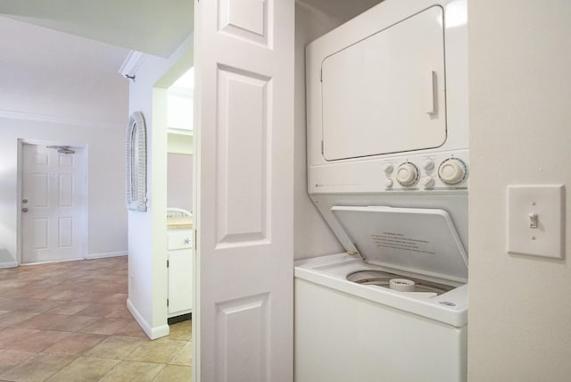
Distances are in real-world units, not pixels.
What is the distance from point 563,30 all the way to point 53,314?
13.4 ft

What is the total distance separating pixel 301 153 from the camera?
1438 mm

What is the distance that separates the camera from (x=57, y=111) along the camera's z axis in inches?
184

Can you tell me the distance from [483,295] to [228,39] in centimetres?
113

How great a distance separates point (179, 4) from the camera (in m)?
1.62

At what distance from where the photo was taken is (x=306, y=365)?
4.08 ft

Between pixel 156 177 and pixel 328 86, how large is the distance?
5.91 feet

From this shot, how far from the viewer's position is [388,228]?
1201 mm

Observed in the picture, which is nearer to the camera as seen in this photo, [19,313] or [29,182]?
[19,313]

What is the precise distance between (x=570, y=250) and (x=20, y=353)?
3.27 m

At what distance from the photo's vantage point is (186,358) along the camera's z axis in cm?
221

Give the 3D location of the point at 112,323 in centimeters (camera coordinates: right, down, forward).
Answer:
(-163, 125, 278)

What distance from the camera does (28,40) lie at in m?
2.43

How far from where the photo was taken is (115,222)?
5699 mm

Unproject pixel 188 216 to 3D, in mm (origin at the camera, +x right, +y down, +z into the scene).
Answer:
(-1214, 319, 3678)

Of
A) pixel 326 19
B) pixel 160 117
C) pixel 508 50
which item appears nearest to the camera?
pixel 508 50

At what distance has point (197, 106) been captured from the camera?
3.56 feet

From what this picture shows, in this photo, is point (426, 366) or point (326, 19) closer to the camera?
point (426, 366)

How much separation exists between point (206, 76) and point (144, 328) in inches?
97.5

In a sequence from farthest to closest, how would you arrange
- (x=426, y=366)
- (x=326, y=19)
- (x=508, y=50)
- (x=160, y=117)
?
1. (x=160, y=117)
2. (x=326, y=19)
3. (x=426, y=366)
4. (x=508, y=50)

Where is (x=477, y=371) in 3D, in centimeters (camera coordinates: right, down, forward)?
(38, 36, 58)

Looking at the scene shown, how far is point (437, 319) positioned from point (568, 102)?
0.58 metres

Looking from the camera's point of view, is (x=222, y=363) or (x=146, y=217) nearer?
(x=222, y=363)
